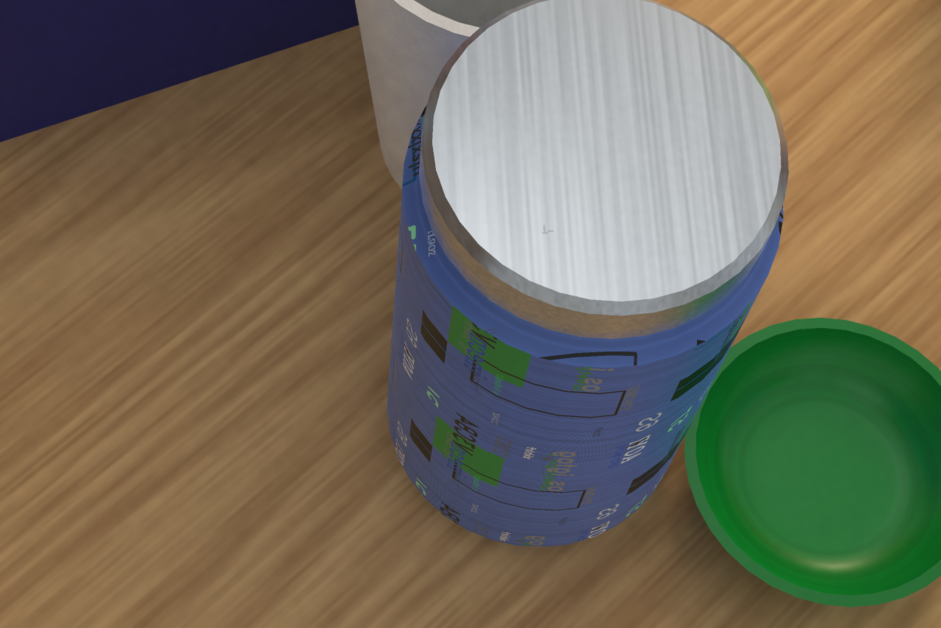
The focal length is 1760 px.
What is the distance between the camera and the point at column 368, row 554?
[A] 265 mm
[B] 457 mm
B
What is the distance between the camera and the jar at column 575, row 260?
[A] 84 mm
[B] 43 mm
[C] 167 mm
[D] 330 mm
D
What is the distance between the camera and the bowl at column 823, row 461?
[A] 837 mm
[B] 1486 mm
[C] 471 mm
[D] 2637 mm
C
What is the distance between the camera and the point at column 635, row 449?
[A] 396 mm
[B] 211 mm
[C] 746 mm
[D] 112 mm
A
What is the distance between the camera and the point at column 550, row 73?
[A] 192 mm
[B] 347 mm
B
What is the distance between the camera and the point at column 488, row 16?
[A] 131 mm
[B] 501 mm
[C] 67 mm
[D] 257 mm
B
